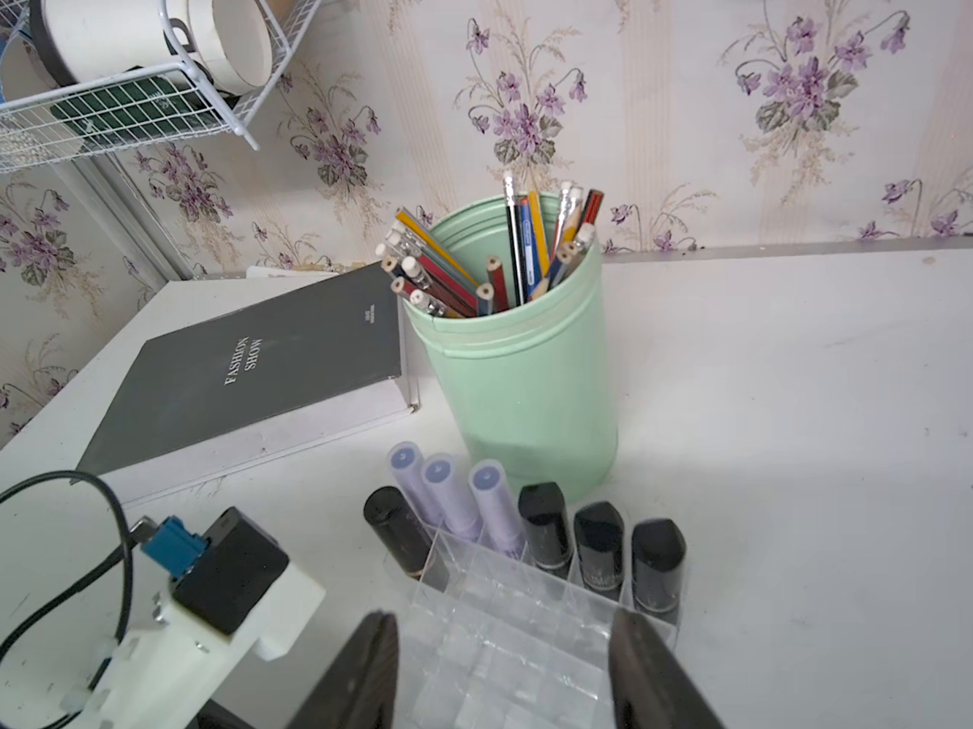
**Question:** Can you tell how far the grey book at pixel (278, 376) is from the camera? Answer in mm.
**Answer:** It's roughly 406 millimeters from the lens.

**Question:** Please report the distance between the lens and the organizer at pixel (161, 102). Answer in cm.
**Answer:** Looks like 31.7 centimeters.

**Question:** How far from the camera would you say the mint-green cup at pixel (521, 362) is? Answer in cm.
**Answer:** About 23.1 centimeters from the camera.

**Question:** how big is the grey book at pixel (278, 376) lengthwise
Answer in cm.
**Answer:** 27.0 centimeters.

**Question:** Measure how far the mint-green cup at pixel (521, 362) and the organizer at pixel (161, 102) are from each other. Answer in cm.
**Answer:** Looks like 28.9 centimeters.

